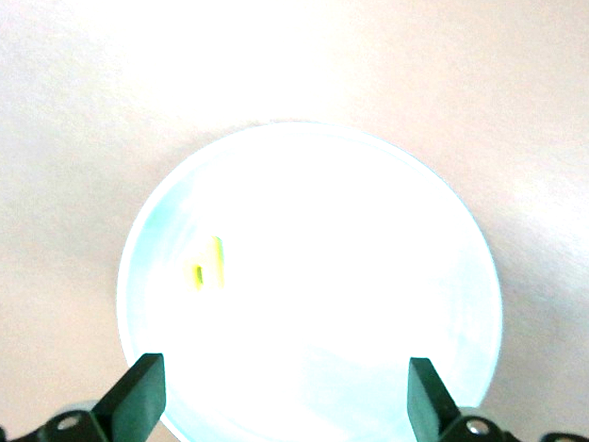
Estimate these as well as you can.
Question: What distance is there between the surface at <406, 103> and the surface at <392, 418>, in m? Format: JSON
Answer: {"estimate_m": 0.174}

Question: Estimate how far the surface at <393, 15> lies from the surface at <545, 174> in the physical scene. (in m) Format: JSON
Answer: {"estimate_m": 0.117}

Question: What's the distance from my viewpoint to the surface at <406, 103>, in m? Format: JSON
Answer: {"estimate_m": 0.218}

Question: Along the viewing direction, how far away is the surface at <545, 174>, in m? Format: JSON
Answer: {"estimate_m": 0.213}

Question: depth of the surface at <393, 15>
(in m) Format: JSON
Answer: {"estimate_m": 0.213}

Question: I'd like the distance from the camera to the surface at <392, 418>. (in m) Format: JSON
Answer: {"estimate_m": 0.228}

